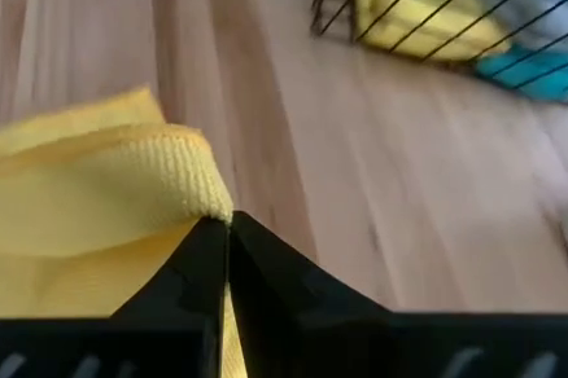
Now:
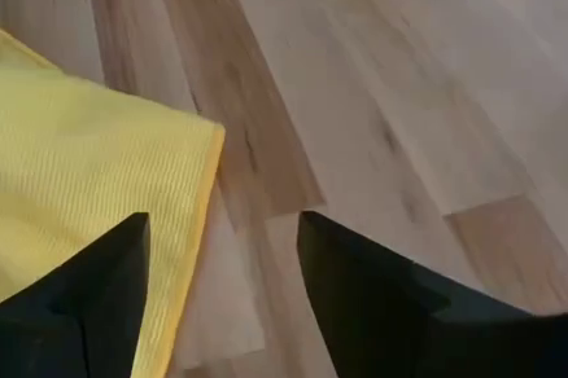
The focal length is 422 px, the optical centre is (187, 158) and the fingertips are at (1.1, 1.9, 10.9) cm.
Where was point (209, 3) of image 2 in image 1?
[255, 85]
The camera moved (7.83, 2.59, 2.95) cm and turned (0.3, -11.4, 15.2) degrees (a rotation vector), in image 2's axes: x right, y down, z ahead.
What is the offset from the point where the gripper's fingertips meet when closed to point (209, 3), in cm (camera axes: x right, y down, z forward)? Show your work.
Same point in image 1: (255, 85)
Lens distortion: small
Corrected for the turn = (255, 85) rotated by (-0.3, 11.4, -15.2) degrees = (321, 56)
Shift in x = 321 - 209 = 112 px
Pixels from centre = 321 - 187 = 134 px
Depth = (focal length * move right - pixels from centre * move ahead) / shift = (422 * 7.83 - 134 * 2.95) / 112 = (3304.26 - 395.3) / 112 = 2908.96 / 112 = 26.0 cm
Right of the camera = (x - centre x) * depth / focal length = (209 - 187) * 26.0 / 422 = 1.4 cm
Down from the camera = (y - centre y) * depth / focal length = (3 - 158) * 26.0 / 422 = -9.5 cm
Offset = (right, down, depth) - fingertips = (1.4, -9.5, 26.0) - (1.1, 1.9, 10.9) = (0.3, -11.4, 15.1) cm
Between the fingers? no
